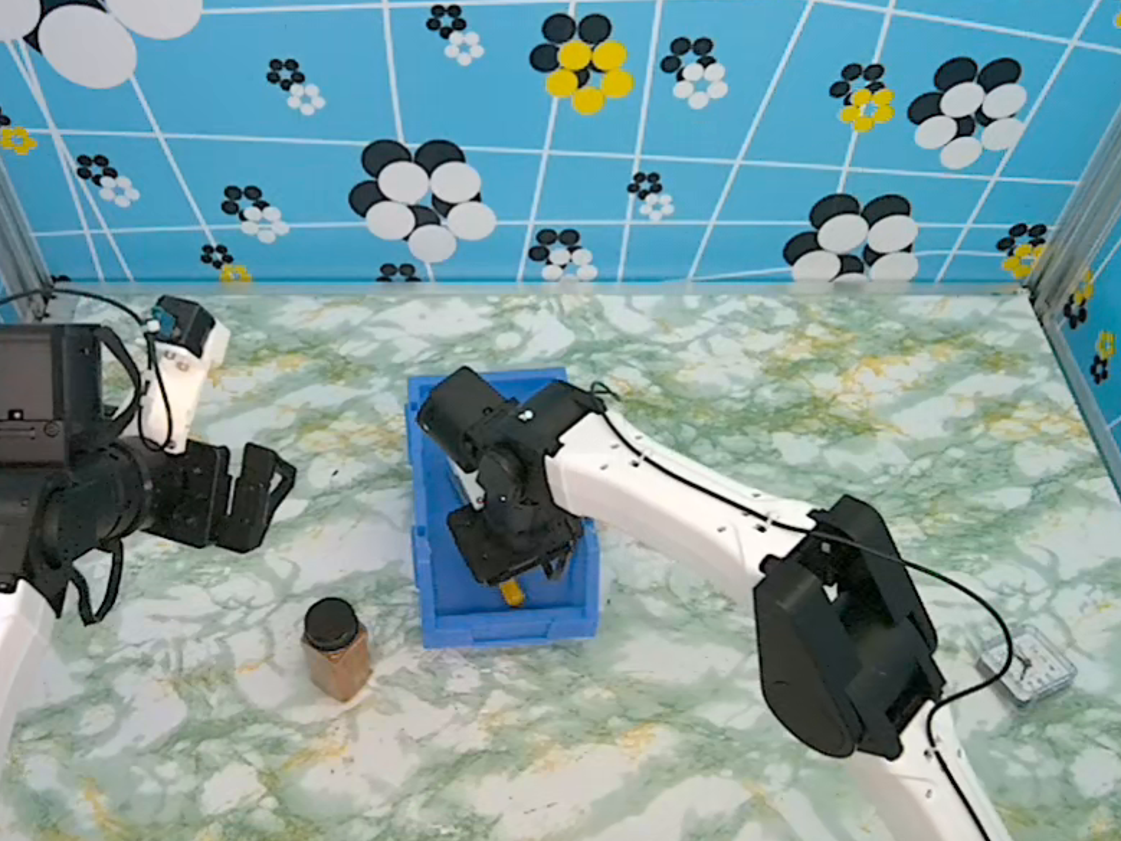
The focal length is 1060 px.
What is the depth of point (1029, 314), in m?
1.203
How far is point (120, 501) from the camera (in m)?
0.600
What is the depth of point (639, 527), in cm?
68.2
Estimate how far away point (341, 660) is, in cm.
86.5
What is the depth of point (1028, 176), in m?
1.135
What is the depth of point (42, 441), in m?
0.542
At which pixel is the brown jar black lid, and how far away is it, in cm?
(337, 642), 84.9 cm
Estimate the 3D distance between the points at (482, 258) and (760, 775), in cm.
63.8
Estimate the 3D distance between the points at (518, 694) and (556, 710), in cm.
3.5
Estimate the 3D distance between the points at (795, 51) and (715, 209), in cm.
20.6
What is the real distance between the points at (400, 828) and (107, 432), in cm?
41.0
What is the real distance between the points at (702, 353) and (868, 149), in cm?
27.5
